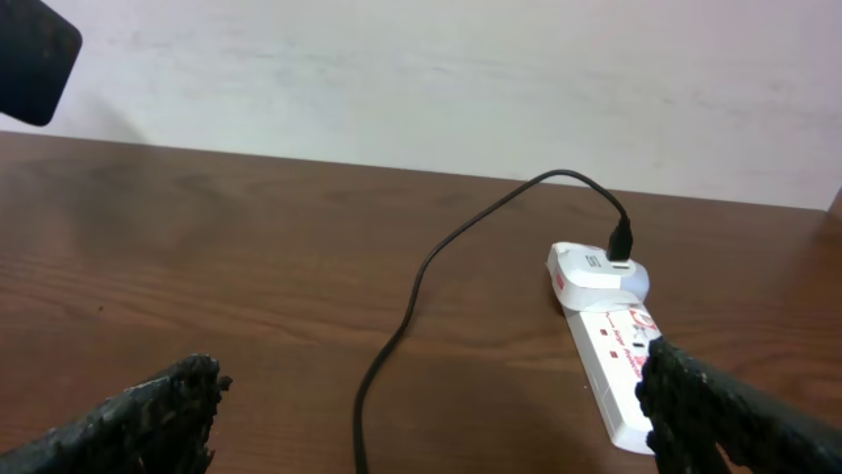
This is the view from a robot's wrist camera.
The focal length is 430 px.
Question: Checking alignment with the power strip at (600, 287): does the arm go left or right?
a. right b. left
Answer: a.

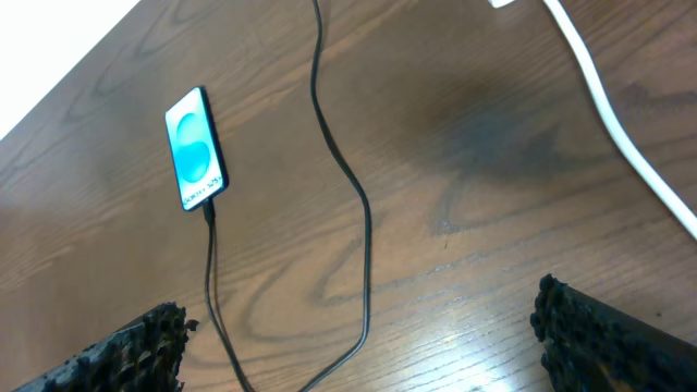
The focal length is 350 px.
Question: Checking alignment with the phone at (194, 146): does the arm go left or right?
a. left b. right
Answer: a.

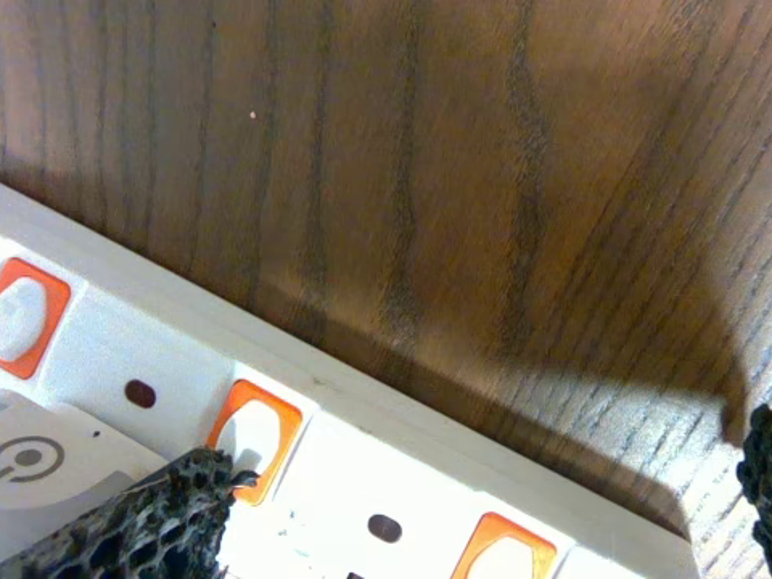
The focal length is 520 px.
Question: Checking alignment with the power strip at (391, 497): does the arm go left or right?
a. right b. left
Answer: b.

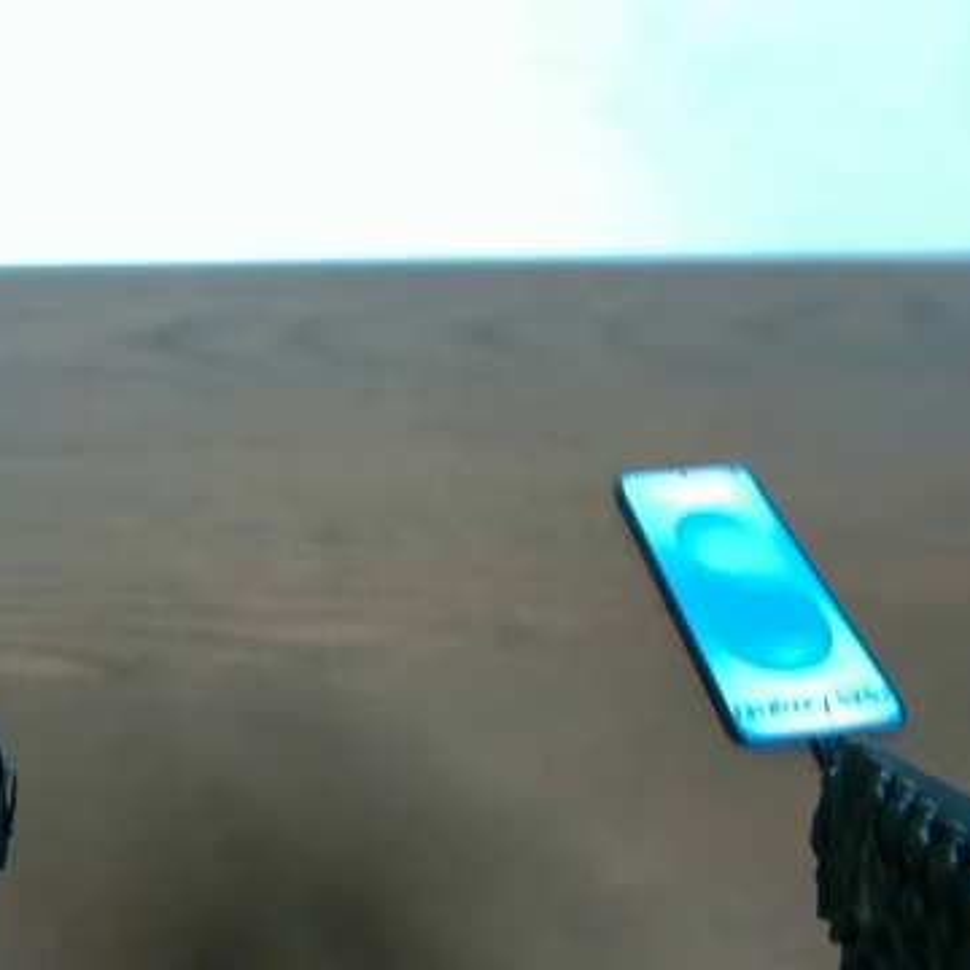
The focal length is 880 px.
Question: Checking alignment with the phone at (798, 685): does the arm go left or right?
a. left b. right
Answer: b.

